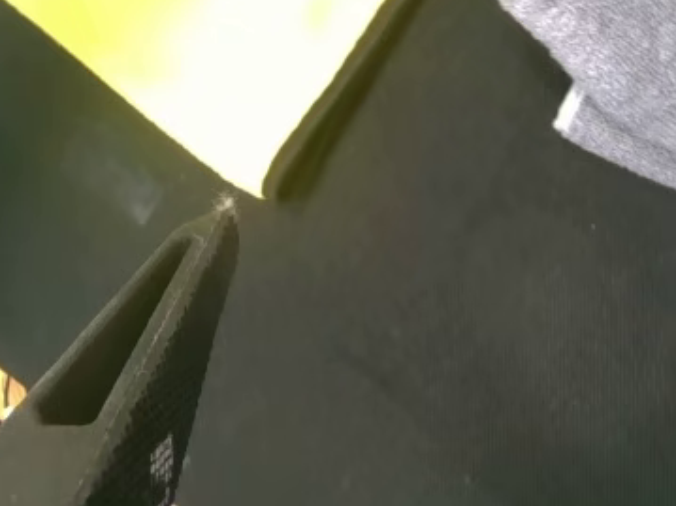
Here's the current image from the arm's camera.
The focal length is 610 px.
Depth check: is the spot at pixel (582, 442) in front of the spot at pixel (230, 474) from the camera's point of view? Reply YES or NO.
YES
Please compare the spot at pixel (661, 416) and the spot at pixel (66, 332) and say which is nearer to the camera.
the spot at pixel (661, 416)
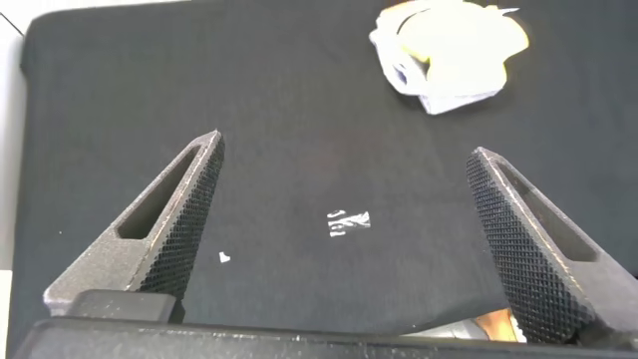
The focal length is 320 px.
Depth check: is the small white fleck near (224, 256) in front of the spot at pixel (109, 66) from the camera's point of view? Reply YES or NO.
YES
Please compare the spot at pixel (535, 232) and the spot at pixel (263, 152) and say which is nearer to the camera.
the spot at pixel (535, 232)
